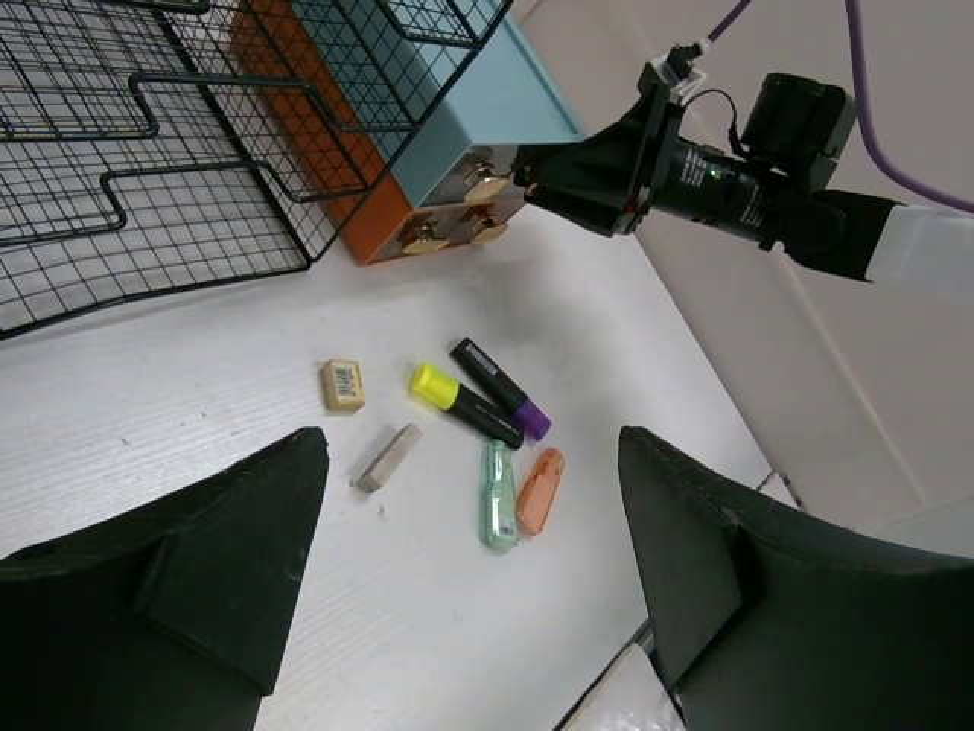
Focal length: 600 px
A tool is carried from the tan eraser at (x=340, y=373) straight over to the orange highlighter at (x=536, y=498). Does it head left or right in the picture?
right
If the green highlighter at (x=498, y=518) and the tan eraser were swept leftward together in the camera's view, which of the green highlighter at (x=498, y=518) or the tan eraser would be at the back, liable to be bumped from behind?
the green highlighter
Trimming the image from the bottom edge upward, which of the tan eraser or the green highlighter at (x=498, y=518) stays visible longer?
the tan eraser
